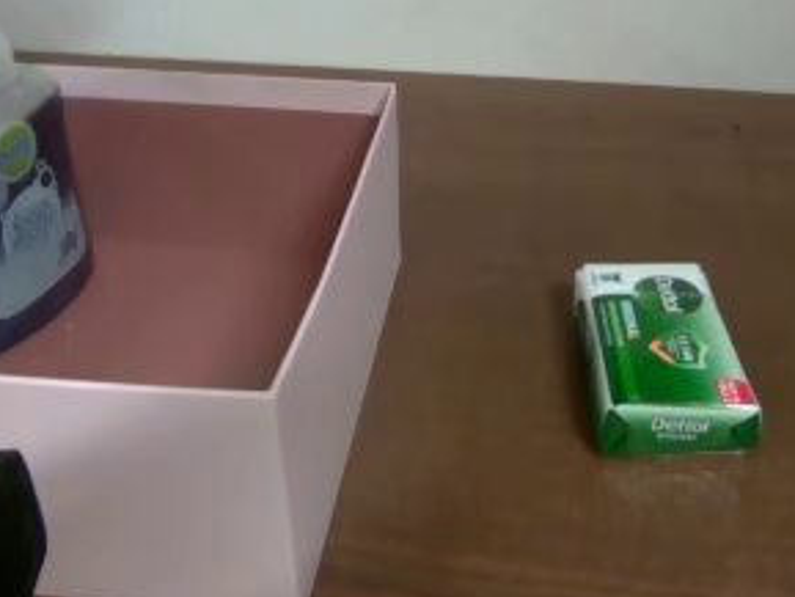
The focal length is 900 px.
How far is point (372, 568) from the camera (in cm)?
28.1
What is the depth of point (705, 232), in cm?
45.9
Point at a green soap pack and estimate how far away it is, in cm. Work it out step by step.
Location: (675, 394)
Edges: (589, 361), (735, 353)
Span in pixels = sqrt((735 - 589)**2 + (361 - 353)**2) = 146 px
Real span ~ 5.5 cm
Distance = focal length * real span / span in pixels = 900 * 5.5 / 146 = 33.9 cm
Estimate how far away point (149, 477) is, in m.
0.231
